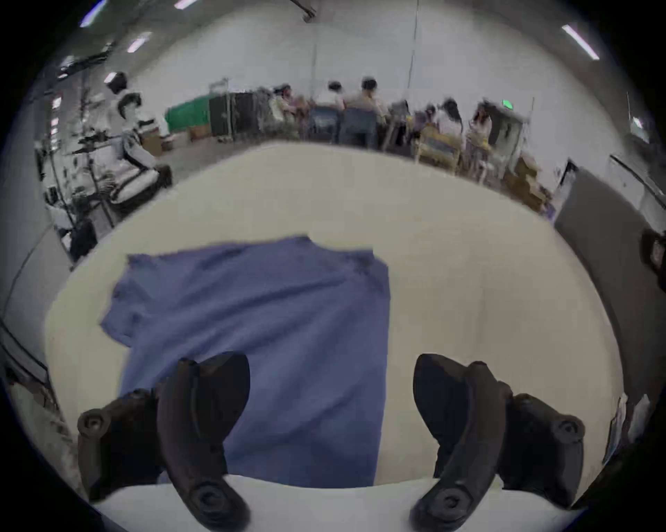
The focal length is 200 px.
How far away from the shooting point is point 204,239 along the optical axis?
335mm

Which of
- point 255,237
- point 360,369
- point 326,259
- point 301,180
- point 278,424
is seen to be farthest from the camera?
point 301,180

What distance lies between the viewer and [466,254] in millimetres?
366

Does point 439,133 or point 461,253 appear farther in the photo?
point 439,133

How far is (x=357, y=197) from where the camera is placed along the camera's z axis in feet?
1.644

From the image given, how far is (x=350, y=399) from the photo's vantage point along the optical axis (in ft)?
0.546

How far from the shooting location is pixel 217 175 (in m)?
0.610

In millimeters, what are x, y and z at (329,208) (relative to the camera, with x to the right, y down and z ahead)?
(-10, -135, 443)

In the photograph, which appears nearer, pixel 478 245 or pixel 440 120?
pixel 478 245

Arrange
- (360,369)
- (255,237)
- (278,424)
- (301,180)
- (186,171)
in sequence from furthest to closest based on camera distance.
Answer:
1. (186,171)
2. (301,180)
3. (255,237)
4. (360,369)
5. (278,424)

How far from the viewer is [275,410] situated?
0.150 meters

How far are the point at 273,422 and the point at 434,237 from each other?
1.423 ft

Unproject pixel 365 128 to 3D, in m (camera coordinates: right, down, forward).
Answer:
(0.448, -1.965, 2.334)

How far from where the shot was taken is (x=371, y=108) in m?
2.001

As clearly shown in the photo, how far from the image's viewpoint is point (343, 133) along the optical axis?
251.7 centimetres

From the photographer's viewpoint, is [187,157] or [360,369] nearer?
[360,369]

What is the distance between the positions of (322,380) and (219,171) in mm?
819

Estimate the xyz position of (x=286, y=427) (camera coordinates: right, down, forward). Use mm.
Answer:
(-44, 150, 140)

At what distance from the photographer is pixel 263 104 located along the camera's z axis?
237.1 centimetres

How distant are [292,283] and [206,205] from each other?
38.6 cm

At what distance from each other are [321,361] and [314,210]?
0.334 m

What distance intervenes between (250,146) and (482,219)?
4.089 metres

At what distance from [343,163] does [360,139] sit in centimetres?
270.5
